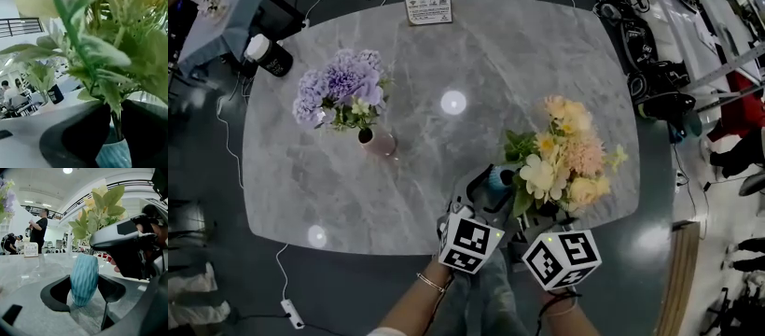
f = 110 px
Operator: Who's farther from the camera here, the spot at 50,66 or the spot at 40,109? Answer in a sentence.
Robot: Of the spot at 50,66 and the spot at 40,109, the more distant from the viewpoint is the spot at 40,109.
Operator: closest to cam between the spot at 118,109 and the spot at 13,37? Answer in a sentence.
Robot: Comparing the spot at 118,109 and the spot at 13,37, the smaller distance from the camera belongs to the spot at 118,109.
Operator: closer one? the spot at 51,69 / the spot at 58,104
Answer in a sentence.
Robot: For the spot at 51,69 versus the spot at 58,104, closer to the camera is the spot at 51,69.
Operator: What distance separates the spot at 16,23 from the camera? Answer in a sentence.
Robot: From where the picture was taken, the spot at 16,23 is about 4.32 meters away.
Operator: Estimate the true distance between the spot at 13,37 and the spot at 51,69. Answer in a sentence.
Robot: The distance of the spot at 13,37 from the spot at 51,69 is about 4.96 meters.
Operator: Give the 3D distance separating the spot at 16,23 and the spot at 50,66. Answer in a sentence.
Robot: distance from the spot at 16,23 to the spot at 50,66 is roughly 5.47 meters
